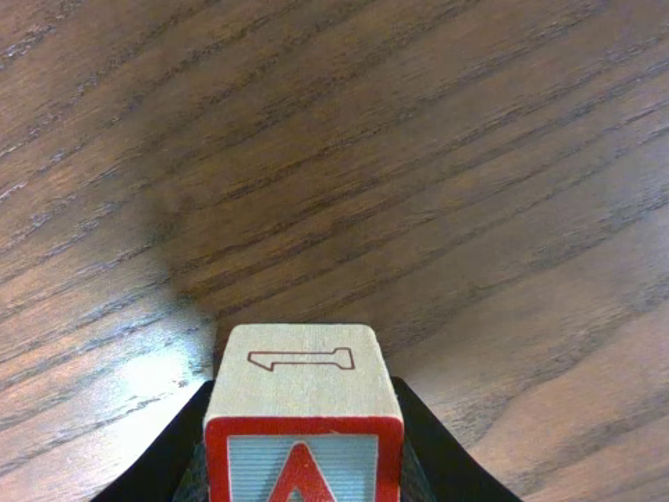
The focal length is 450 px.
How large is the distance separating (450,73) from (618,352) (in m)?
0.070

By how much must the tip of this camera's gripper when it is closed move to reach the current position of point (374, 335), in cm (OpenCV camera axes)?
(1.6, -1.8, -0.4)

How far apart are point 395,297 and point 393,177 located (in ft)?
0.080

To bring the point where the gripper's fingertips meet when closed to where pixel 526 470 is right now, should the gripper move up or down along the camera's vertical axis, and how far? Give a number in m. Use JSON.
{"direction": "down", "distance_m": 0.018}

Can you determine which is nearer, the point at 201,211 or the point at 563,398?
the point at 201,211

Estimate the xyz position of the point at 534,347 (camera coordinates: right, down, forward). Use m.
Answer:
(0.042, 0.021, 0.100)

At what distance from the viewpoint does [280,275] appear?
3.55 inches

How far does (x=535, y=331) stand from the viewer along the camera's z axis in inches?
3.90

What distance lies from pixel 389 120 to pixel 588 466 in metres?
0.094

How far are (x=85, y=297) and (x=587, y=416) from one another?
0.370ft

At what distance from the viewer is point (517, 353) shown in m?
0.100

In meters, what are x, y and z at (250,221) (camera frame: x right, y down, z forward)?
(-0.016, -0.006, 0.086)

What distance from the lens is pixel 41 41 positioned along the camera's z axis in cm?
7.3

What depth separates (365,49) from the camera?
3.11 inches

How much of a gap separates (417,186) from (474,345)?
0.037m

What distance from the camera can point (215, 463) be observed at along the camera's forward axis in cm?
6.9

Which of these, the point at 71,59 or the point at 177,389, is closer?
the point at 71,59

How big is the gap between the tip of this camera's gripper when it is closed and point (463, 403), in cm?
3.8

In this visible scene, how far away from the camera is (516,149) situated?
0.087 metres

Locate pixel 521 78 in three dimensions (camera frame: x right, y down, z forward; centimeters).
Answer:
(3.3, -3.1, 8.3)

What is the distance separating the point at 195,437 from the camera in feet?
0.233

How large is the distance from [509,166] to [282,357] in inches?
2.18

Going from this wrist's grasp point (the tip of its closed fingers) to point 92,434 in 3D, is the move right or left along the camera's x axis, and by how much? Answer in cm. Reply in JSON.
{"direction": "left", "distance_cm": 4.6}

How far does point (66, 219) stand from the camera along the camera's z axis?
83 mm
